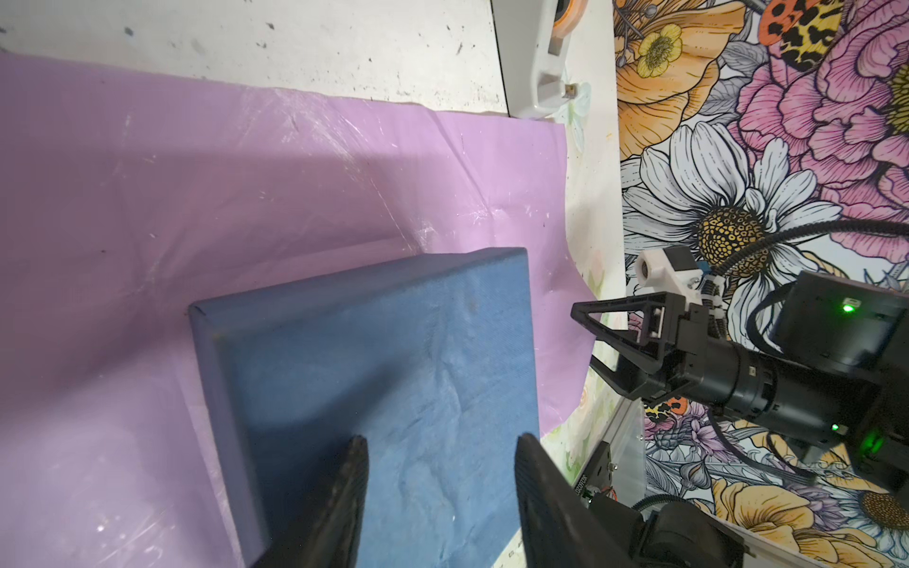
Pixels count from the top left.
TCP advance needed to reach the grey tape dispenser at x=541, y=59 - 0.23 m
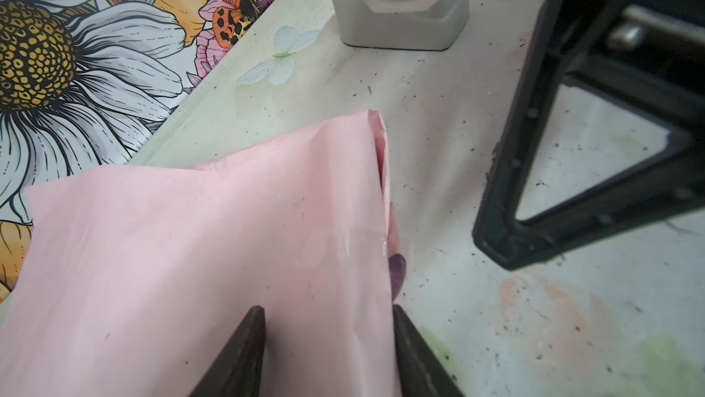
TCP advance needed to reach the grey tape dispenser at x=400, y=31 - 0.20 m
